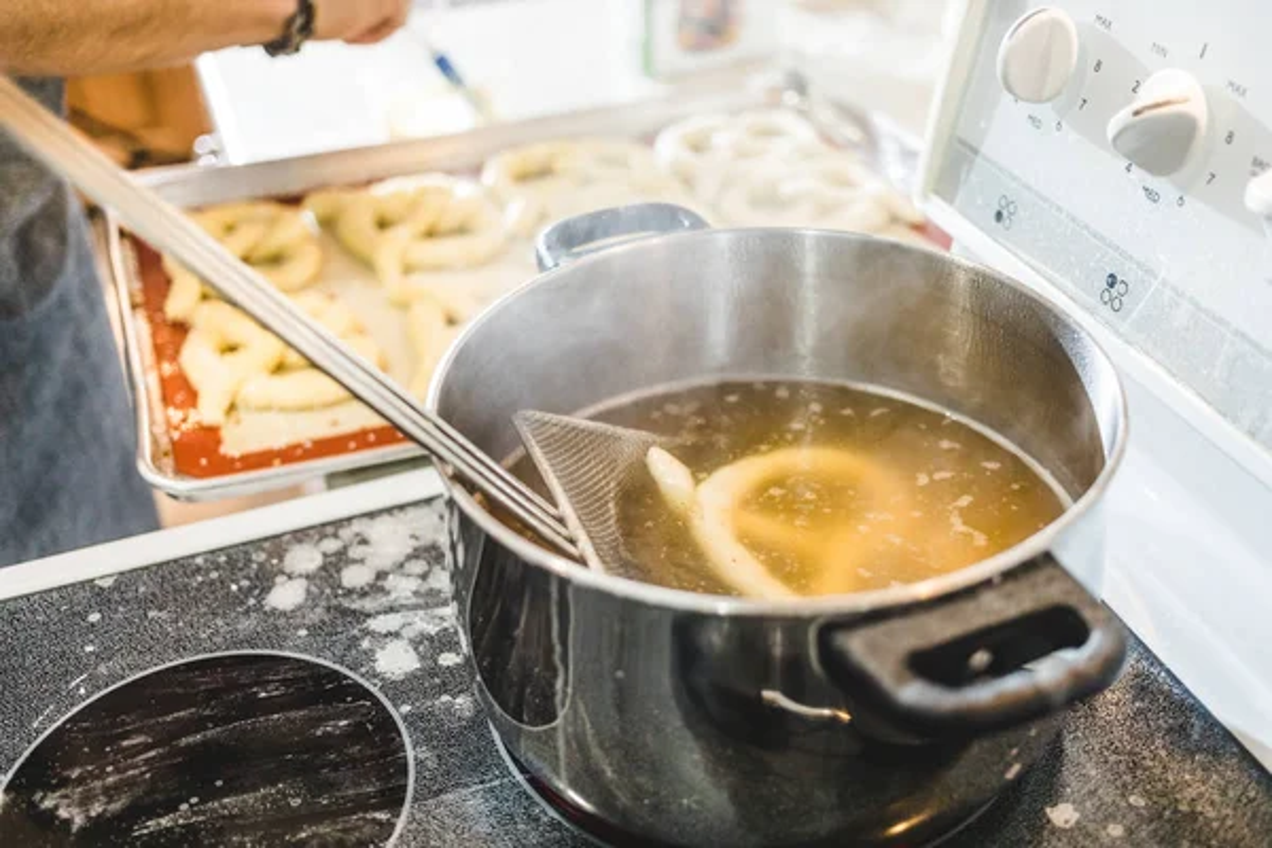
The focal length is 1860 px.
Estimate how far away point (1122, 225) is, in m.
0.828
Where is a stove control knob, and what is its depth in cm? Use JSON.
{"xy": [1162, 124], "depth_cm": 76.1}
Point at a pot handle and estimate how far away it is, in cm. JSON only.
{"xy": [980, 654], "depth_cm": 68.8}
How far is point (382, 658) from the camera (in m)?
0.866
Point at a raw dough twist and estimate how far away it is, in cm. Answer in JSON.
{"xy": [575, 181], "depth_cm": 147.3}
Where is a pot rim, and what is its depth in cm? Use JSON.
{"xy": [793, 603], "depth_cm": 64.6}
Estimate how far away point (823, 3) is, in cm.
172.1
